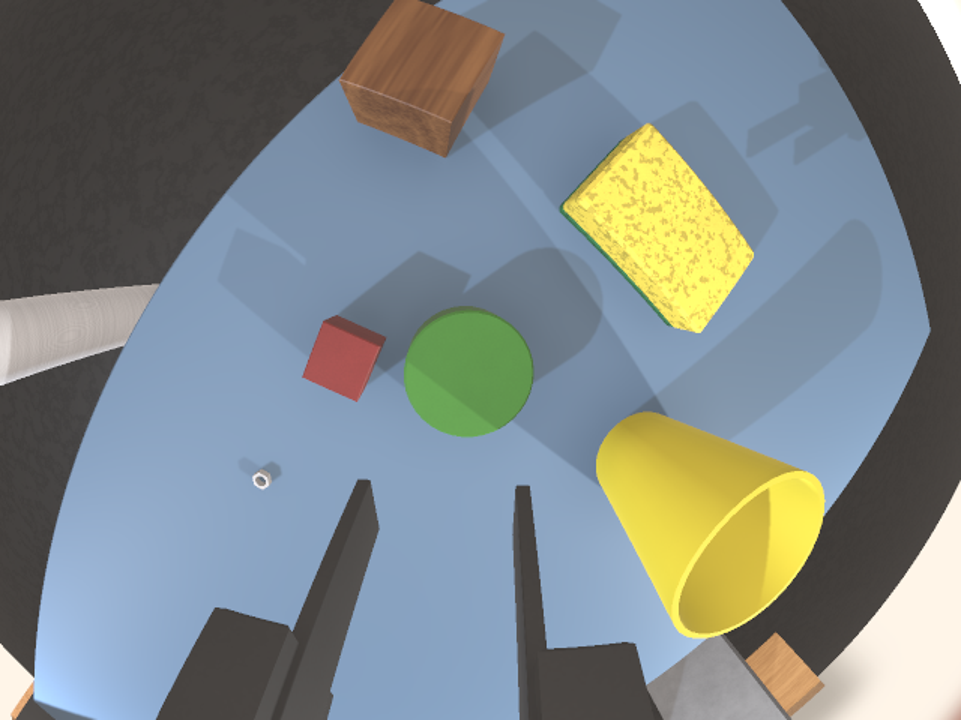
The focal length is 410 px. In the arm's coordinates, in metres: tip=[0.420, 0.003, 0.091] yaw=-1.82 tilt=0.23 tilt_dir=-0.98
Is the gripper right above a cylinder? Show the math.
Cylinder: at (467, 371)
Where the gripper would land: (435, 391)
Gap right in the image ≈ 0.014 m
Gap up in the image ≈ 0.009 m
Image right, in the arm's axes = (cos(yaw), sin(yaw)) = (cos(-1.82), sin(-1.82)) = (-0.247, -0.969)
Image up, in the arm's axes = (-sin(yaw), cos(yaw)) = (0.969, -0.247)
Move = gap right × image right + gap up × image up = 0.014 × (-0.247, -0.969) + 0.009 × (0.969, -0.247) = (0.005, -0.016) m
Target = tip + move = (0.420, 0.003) + (0.005, -0.016) = (0.425, -0.013) m
Length of the move = √(0.005² + (-0.016)²) = 0.017 m
Lined up (within 0.02 m)? 0.017 < 0.02, so yes
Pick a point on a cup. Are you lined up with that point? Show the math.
Cup: at (691, 501)
Where the gripper would land: (435, 391)
Gap right in the image ≈ 0.091 m
Gap up in the image ≈ -0.028 m
Image right, in the arm's axes = (cos(yaw), sin(yaw)) = (cos(-1.82), sin(-1.82)) = (-0.247, -0.969)
Image up, in the arm's axes = (-sin(yaw), cos(yaw)) = (0.969, -0.247)
Move = gap right × image right + gap up × image up = 0.091 × (-0.247, -0.969) + (-0.028) × (0.969, -0.247) = (-0.050, -0.081) m
Target = tip + move = (0.420, 0.003) + (-0.050, -0.081) = (0.370, -0.078) m
Length of the move = √((-0.050)² + (-0.081)²) = 0.095 m
Lined up (within 0.02 m)? 0.095 ≥ 0.02, so no
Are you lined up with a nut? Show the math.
Nut: at (259, 482)
Where the gripper would land: (435, 391)
Gap right in the image ≈ -0.104 m
Gap up in the image ≈ -0.061 m
Image right, in the arm's axes = (cos(yaw), sin(yaw)) = (cos(-1.82), sin(-1.82)) = (-0.247, -0.969)
Image up, in the arm's axes = (-sin(yaw), cos(yaw)) = (0.969, -0.247)
Move = gap right × image right + gap up × image up = -0.104 × (-0.247, -0.969) + (-0.061) × (0.969, -0.247) = (-0.033, 0.116) m
Target = tip + move = (0.420, 0.003) + (-0.033, 0.116) = (0.387, 0.119) m
Length of the move = √((-0.033)² + 0.116²) = 0.121 m
Lined up (within 0.02 m)? 0.121 ≥ 0.02, so no
